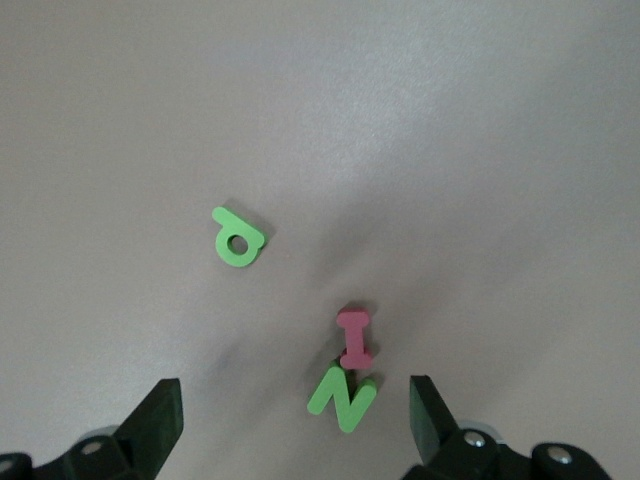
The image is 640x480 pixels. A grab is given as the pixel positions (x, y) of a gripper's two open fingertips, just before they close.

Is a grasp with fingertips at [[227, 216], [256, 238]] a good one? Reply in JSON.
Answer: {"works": false, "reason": "too_narrow"}

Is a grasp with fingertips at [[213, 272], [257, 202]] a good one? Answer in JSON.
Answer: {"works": true}

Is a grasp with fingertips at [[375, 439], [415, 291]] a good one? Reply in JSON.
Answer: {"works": false, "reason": "slips"}

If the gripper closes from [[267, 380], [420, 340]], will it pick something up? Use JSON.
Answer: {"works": false, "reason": "slips"}

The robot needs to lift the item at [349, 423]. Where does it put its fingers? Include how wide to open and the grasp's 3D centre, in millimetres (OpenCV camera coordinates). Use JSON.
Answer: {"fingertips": [[336, 434], [368, 298]], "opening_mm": 83, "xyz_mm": [17, 70, 214]}

